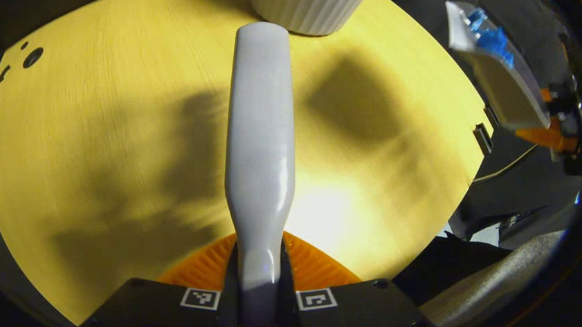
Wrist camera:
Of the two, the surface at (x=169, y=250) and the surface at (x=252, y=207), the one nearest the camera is the surface at (x=252, y=207).
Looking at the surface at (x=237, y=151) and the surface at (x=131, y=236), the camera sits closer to the surface at (x=237, y=151).
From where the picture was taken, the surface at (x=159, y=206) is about 15.1 cm away.
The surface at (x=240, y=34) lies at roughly 10.2 cm from the camera.
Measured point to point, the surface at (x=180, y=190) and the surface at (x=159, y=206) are 2.4 cm apart.
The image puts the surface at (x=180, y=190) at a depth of 15.9 cm.
